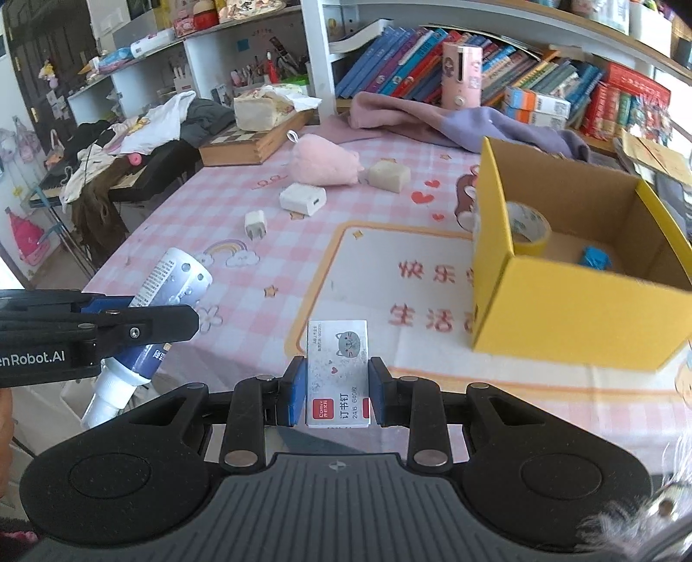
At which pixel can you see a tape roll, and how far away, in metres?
(529,227), 0.353 metres

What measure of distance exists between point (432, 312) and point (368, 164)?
32.8cm

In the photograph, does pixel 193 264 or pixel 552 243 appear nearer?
pixel 193 264

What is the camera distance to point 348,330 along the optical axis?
15.2cm

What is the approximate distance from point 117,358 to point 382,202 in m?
0.388

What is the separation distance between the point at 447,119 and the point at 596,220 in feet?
1.055

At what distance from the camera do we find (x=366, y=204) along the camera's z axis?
0.445 meters

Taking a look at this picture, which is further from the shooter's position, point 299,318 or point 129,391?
point 299,318

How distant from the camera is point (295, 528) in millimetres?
39

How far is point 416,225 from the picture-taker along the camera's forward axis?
15.79 inches

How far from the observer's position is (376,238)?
39.2cm

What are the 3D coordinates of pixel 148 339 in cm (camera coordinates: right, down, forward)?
(-8.7, 2.4, 13.0)

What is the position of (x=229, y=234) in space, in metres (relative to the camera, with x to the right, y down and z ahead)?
(-0.149, -0.075, 0.432)

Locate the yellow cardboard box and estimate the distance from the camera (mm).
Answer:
(575, 320), 206 mm

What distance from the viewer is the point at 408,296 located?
325 mm

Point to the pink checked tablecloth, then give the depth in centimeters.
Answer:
[216,199], 50.9 centimeters

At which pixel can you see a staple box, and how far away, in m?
(338, 372), 0.142 m

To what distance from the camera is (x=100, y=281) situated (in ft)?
1.333

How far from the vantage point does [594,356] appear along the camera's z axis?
0.229m

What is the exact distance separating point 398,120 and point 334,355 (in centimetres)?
56.9
